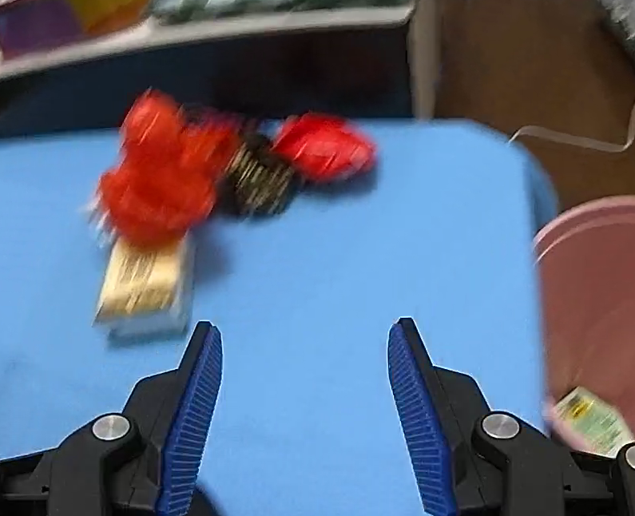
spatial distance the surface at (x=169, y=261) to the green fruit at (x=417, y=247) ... Not in frame.
distance the surface at (x=370, y=171) to the surface at (x=136, y=485) ... 13 in.
sensor-to-surface at (x=172, y=183) distance ... 11 in.
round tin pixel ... Not in the image.
estimated depth of the small packet at (x=591, y=414) ... 18 in.
